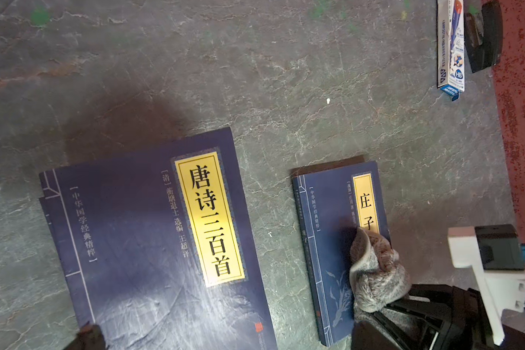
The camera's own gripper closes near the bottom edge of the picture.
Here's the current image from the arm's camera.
From the tips of the fingers, how far is it to the book seen at x=148, y=216, in cm?
10.5 cm

